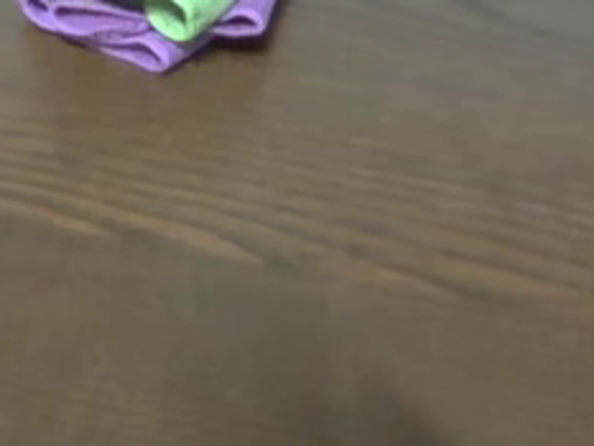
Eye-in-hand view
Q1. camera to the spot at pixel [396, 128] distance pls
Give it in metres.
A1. 0.41

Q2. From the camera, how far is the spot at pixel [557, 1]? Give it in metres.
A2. 0.53

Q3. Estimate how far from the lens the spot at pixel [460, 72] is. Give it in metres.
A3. 0.45

